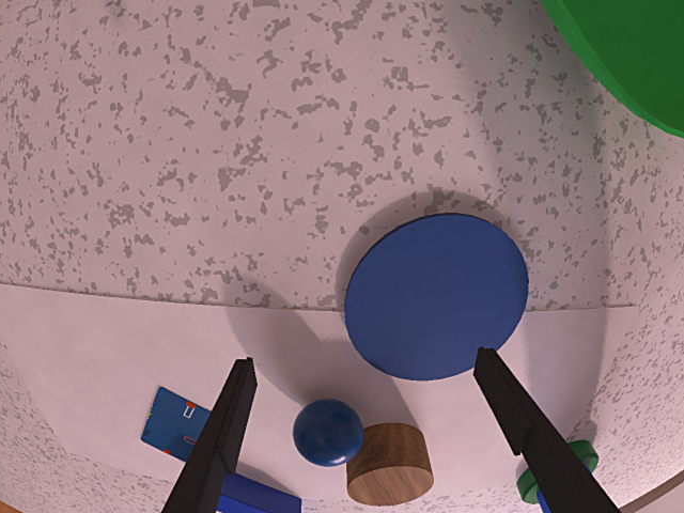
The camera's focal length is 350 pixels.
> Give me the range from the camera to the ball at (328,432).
around 17.4 cm
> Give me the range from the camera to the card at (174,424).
around 22.2 cm
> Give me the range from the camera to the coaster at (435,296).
around 17.5 cm
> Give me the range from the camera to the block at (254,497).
around 23.7 cm
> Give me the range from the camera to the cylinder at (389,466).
around 18.7 cm
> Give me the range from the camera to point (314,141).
around 14.9 cm
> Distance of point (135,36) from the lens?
around 12.3 cm
